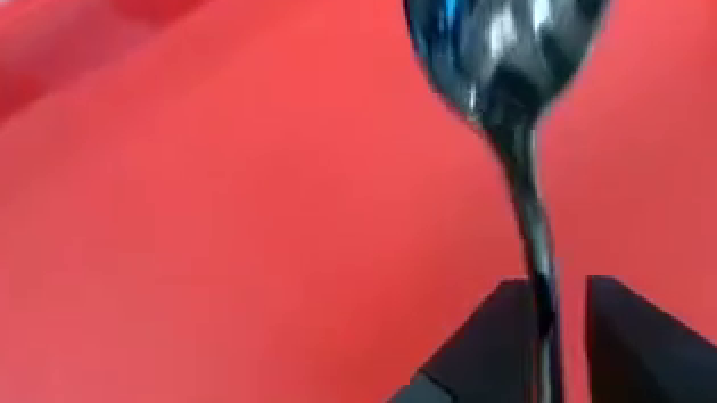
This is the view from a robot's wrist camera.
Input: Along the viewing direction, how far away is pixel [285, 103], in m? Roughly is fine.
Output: Its depth is about 0.26 m.
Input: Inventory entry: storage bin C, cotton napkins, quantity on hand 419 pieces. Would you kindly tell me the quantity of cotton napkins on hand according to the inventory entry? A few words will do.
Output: 419 pieces
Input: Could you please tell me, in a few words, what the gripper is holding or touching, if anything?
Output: A shiny metal spoon
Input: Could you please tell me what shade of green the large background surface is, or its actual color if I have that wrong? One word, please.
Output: Red
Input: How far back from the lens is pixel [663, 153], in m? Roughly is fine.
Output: Its depth is about 0.28 m.
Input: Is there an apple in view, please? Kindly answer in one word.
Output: No
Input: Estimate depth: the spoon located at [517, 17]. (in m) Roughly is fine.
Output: Maybe 0.11 m.
